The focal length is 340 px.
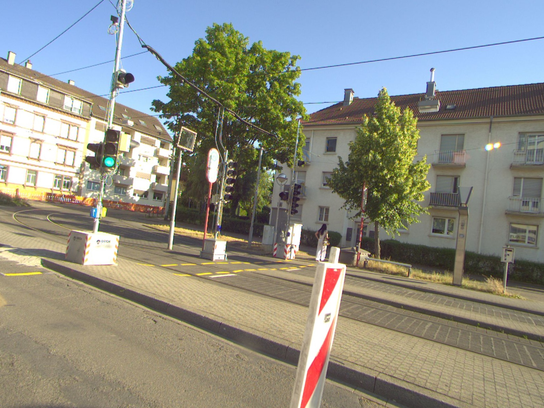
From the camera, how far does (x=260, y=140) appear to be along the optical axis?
19519mm

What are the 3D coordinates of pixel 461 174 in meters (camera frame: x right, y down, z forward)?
(13.30, -2.00, 23.42)

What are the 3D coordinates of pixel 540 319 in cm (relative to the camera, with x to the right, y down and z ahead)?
(710, 294, 870)

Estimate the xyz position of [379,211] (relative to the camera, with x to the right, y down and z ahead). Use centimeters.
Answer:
(463, 32, 1431)

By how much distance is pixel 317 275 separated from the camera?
1147 cm

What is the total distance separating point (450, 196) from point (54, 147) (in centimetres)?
4565

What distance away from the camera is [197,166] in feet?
111

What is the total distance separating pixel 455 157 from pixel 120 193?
1786 inches

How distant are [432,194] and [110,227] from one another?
2115 cm

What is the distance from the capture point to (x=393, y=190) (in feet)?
46.6

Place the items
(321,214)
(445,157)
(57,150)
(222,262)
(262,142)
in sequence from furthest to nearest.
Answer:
(57,150), (321,214), (445,157), (262,142), (222,262)

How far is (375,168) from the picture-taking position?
13838 millimetres

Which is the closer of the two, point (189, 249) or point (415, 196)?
point (189, 249)

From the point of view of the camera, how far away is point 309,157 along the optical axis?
29700 millimetres

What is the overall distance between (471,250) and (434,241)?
91.3 inches

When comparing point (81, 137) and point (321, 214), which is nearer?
point (321, 214)

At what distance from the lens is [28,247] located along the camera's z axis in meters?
8.03

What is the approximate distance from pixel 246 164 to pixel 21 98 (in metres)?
36.2

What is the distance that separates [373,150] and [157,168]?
4684 cm

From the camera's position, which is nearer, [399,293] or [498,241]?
[399,293]

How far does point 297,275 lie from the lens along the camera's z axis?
1048 centimetres

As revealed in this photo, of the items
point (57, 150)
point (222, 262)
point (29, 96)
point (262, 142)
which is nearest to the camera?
point (222, 262)

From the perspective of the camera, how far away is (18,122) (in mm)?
40434
